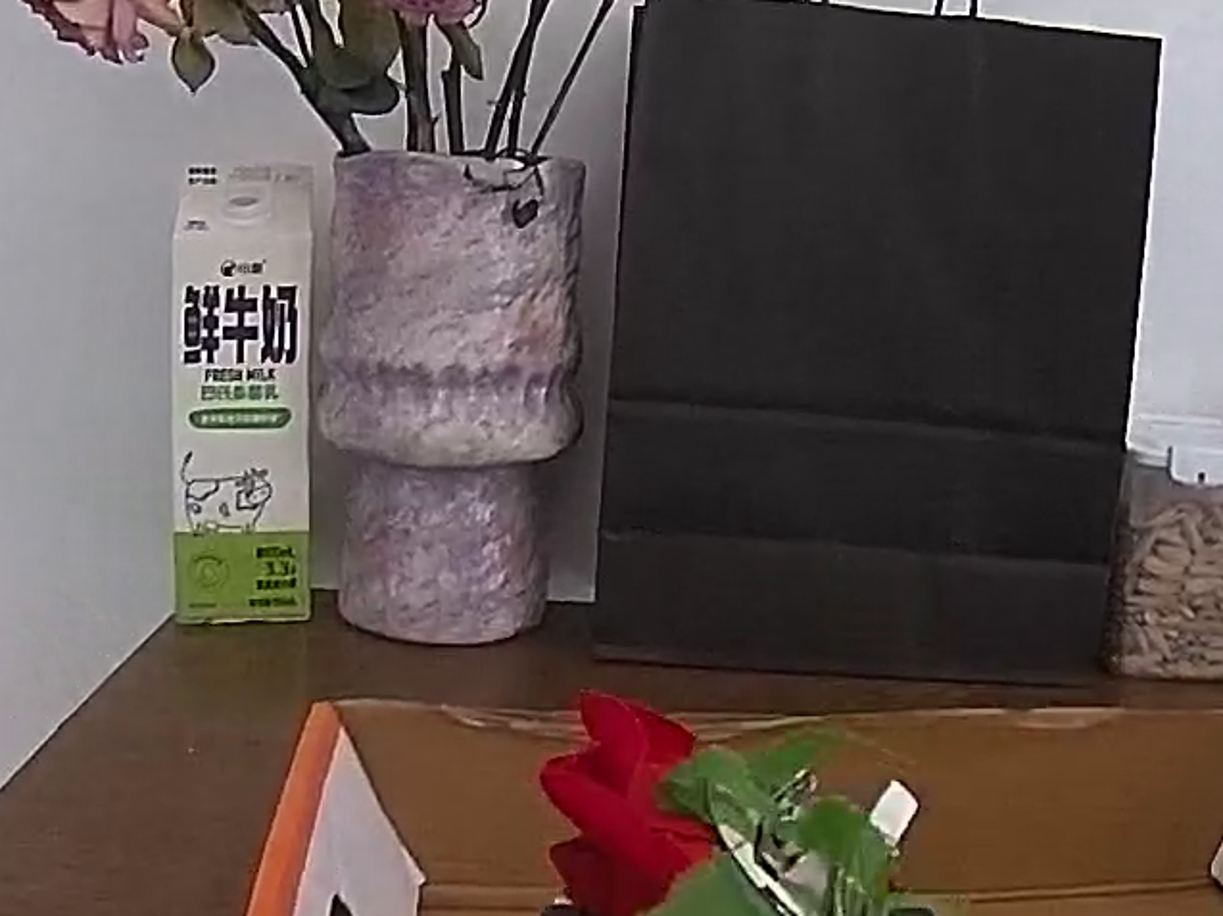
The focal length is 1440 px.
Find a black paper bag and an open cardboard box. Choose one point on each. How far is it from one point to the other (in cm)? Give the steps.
Black paper bag: at (880, 344), depth ≈ 68.2 cm
Open cardboard box: at (1091, 880), depth ≈ 49.7 cm
Difference in the image plane ≈ 22.9 cm
Depth difference = 68.2 - 49.7 = 18.5 cm
Straight-line distance = sqrt(difference in the image plane^2 + depth difference^2) = sqrt(22.9^2 + 18.5^2) = 29.4 cm
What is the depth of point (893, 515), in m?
0.700
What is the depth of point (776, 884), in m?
0.145
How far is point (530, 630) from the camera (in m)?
0.747
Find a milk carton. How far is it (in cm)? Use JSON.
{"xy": [240, 402], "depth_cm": 68.7}
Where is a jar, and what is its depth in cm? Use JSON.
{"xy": [1197, 555], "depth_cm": 71.9}
